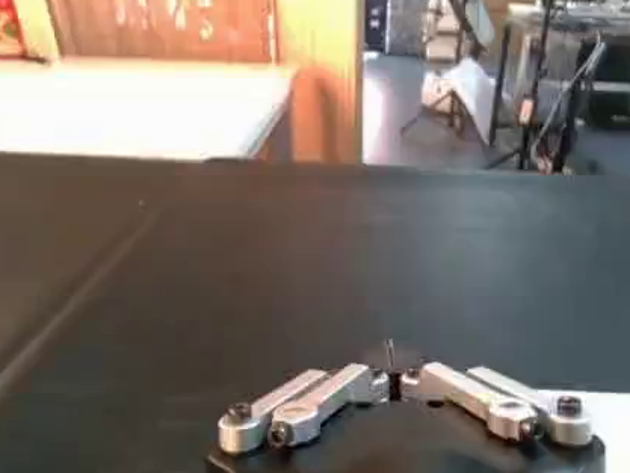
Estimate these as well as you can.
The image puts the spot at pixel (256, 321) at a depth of thirty centimetres.
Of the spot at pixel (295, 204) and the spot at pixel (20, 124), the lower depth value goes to the spot at pixel (295, 204).
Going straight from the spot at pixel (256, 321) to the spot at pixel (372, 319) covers seven centimetres.
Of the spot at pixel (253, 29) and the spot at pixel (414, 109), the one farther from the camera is the spot at pixel (414, 109).
